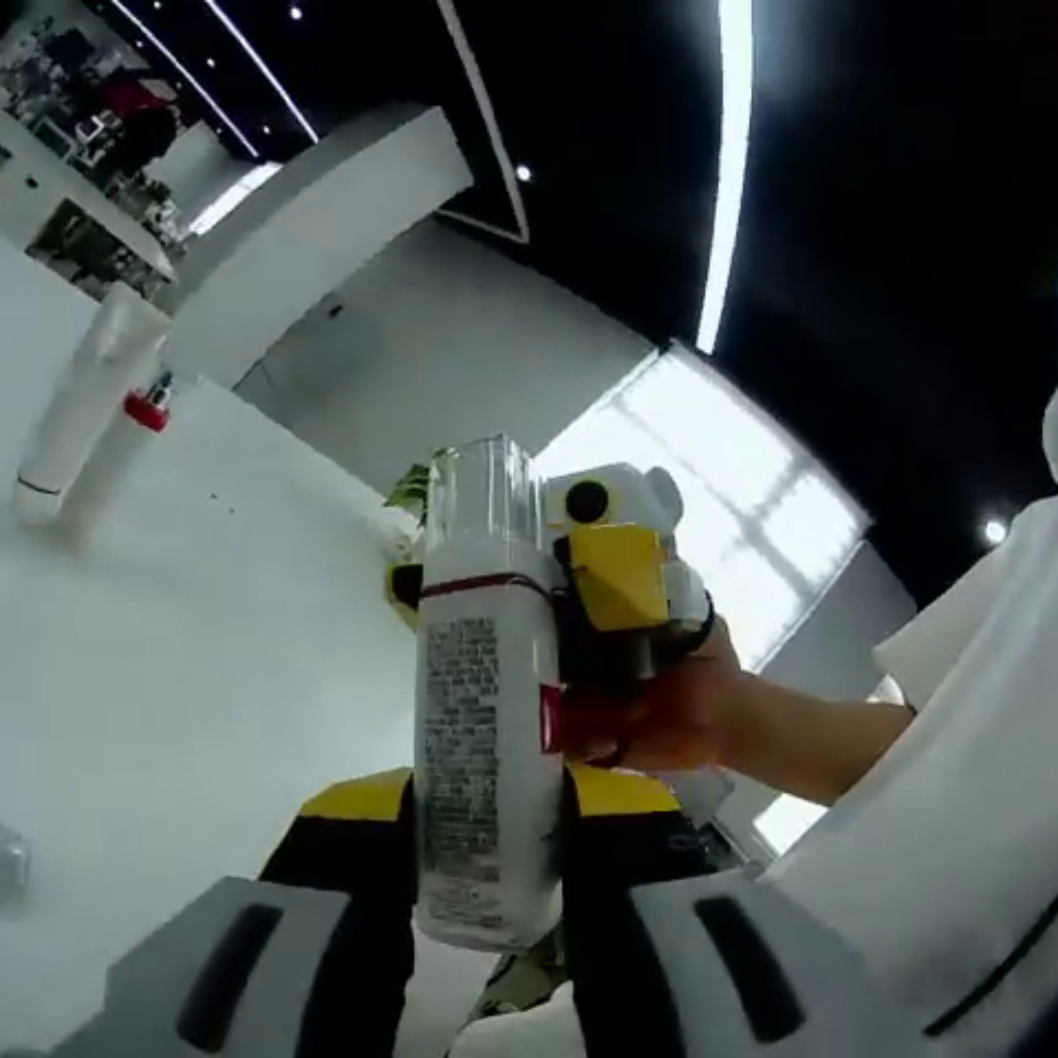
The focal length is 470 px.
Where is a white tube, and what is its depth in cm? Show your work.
Location: (486, 695)
Edge pixels: (417, 693), (556, 693)
Apparent size = 556 - 417 = 139 px
True size ≈ 3.1 cm
Distance from the camera = focal length · true size / apparent size = 470 · 3.1 / 139 = 10.5 cm
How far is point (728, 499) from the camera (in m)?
2.37
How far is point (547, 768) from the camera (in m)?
0.09
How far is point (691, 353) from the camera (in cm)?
255.0
